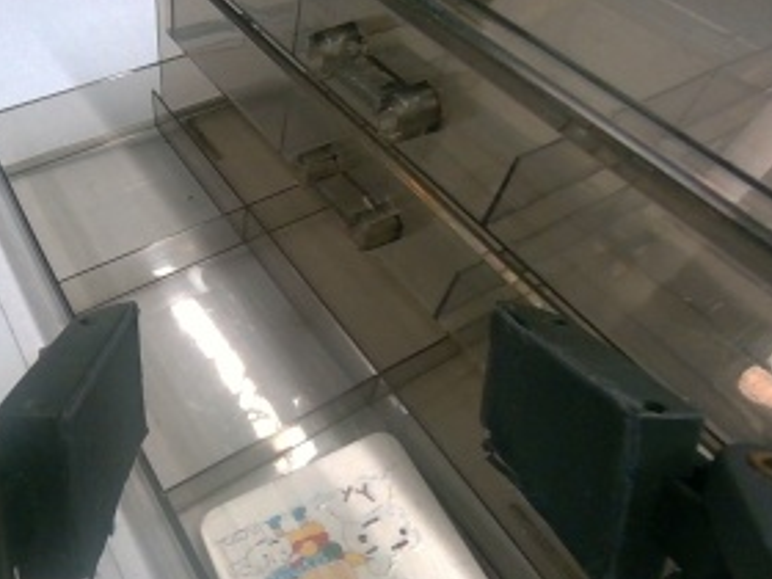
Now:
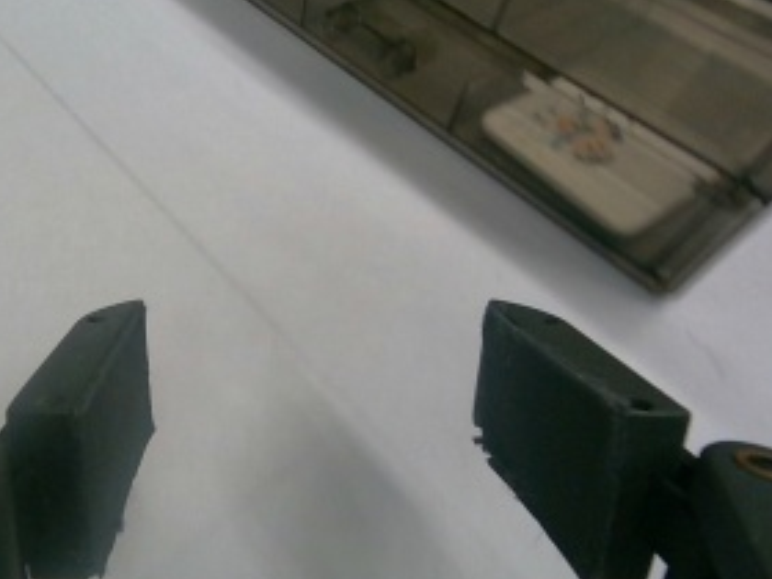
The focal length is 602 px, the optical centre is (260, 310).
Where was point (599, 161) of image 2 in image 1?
hidden
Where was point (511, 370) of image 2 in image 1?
on the gripper
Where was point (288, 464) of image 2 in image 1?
out of view
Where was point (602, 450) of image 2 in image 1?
on the gripper
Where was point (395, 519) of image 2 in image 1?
out of view
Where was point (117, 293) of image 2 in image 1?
out of view
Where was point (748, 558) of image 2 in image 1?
on the gripper
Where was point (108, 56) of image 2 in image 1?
[64, 253]
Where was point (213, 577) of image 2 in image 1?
out of view
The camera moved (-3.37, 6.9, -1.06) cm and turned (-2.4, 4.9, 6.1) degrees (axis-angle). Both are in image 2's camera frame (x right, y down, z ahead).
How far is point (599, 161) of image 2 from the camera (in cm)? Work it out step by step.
Match in image 1: hidden, so can't triangulate
Depth ≈ 15.8 cm
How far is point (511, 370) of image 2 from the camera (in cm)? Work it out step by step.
Match in image 1: it moves with the camera, so can't triangulate
Depth ≈ 8.6 cm
